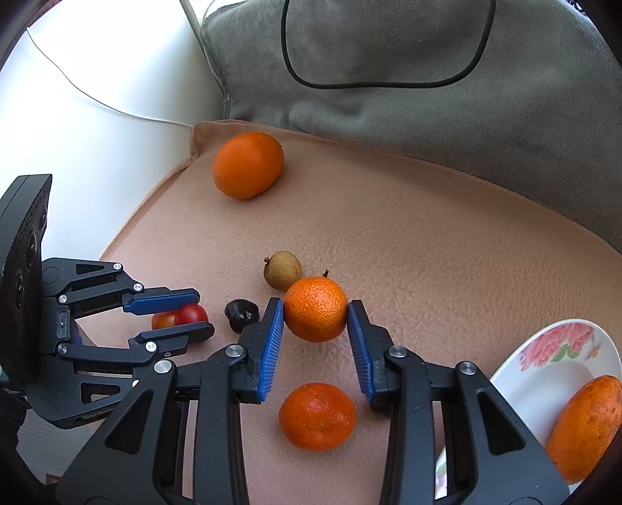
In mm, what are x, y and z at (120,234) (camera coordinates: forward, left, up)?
(268, 281, 17)

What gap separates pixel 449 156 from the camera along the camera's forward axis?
0.158 meters

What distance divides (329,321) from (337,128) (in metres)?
0.186

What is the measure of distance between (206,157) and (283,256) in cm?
24.4

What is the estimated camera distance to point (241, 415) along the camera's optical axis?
0.123 meters

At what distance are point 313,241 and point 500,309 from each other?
0.150m

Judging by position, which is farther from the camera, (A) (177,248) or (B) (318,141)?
(B) (318,141)

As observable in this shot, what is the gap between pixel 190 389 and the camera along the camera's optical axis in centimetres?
6.2

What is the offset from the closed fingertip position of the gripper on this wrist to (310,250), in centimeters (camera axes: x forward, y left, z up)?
(5.5, 0.2, 3.3)

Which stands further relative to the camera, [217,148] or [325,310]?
[217,148]

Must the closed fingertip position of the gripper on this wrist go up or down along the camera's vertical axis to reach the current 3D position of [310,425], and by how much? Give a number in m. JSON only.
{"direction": "down", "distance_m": 0.049}

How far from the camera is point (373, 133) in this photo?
19.0cm

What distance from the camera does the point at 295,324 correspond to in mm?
117

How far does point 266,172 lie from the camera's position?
0.217 meters

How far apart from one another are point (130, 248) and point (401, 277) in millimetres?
313

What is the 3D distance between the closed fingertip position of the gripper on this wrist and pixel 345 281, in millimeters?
41

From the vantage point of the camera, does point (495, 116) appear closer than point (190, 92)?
Yes

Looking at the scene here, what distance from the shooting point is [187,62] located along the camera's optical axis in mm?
234

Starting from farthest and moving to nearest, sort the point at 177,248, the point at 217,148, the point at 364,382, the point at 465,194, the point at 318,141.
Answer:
the point at 217,148, the point at 318,141, the point at 177,248, the point at 465,194, the point at 364,382

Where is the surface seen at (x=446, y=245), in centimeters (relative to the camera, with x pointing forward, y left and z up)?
(15.5, -9.8, 0.0)

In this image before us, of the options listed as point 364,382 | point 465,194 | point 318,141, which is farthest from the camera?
point 318,141

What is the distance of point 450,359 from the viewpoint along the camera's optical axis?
4.53 inches

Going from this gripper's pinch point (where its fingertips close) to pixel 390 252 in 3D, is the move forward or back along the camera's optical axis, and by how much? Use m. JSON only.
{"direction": "forward", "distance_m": 0.036}

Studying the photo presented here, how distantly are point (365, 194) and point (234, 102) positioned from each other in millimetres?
242

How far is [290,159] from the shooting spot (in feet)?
0.830

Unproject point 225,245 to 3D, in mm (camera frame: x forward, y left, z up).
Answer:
(208, 79, 0)

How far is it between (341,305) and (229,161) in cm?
16.9
